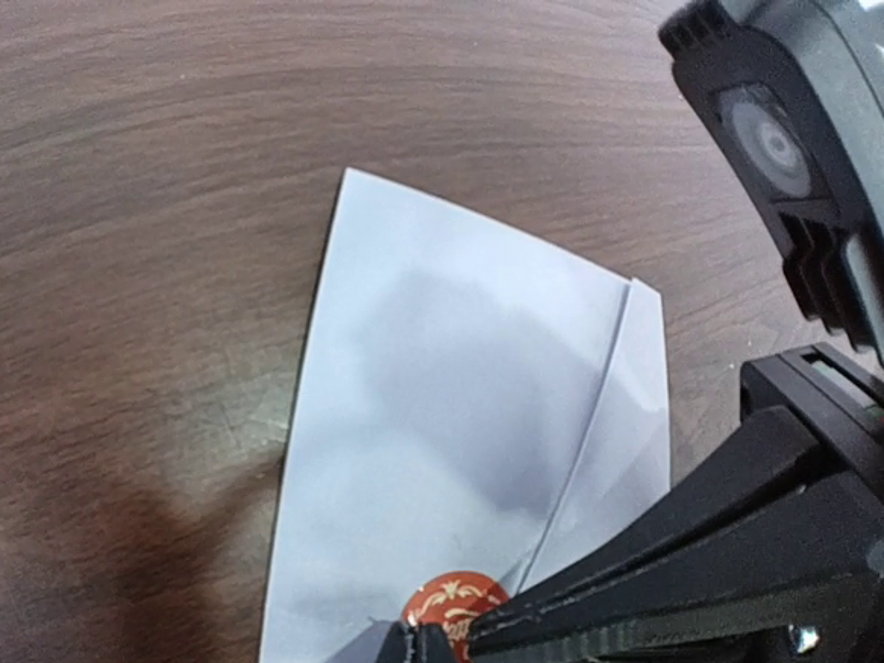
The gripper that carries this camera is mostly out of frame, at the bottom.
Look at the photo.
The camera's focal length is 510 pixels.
The envelope is the target. How far do I shift sideways and vertically to align?
A. right by 1.5 cm, then up by 2.9 cm
B. right by 1.5 cm, then down by 2.9 cm
=> A
The envelope: how far in front of the fingers, along the direction the hand points?
A. 1.9 cm
B. 2.8 cm
C. 4.2 cm
=> C
